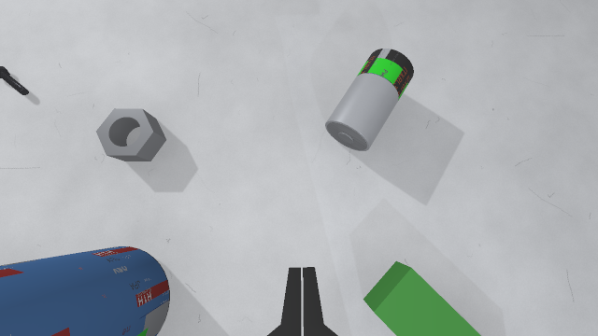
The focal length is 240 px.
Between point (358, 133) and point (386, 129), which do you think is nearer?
point (358, 133)

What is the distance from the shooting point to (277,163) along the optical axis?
0.567 ft

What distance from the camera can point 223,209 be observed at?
0.544 feet

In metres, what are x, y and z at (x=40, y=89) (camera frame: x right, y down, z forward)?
(-0.192, -0.059, 0.182)

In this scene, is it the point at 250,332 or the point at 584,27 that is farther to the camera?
the point at 584,27

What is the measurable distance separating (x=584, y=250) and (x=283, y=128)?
8.70 inches

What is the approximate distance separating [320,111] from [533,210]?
16.4cm

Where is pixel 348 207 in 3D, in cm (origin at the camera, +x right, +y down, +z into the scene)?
(3.4, 2.7, 16.7)

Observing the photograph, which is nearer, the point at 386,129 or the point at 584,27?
the point at 386,129

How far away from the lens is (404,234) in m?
0.164

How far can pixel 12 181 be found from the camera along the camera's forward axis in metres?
0.168

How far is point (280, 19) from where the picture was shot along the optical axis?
0.645 feet

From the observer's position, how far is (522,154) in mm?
177

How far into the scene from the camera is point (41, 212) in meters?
0.164

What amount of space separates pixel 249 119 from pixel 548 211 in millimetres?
220

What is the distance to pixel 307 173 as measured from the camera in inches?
6.76

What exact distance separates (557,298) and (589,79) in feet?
0.549
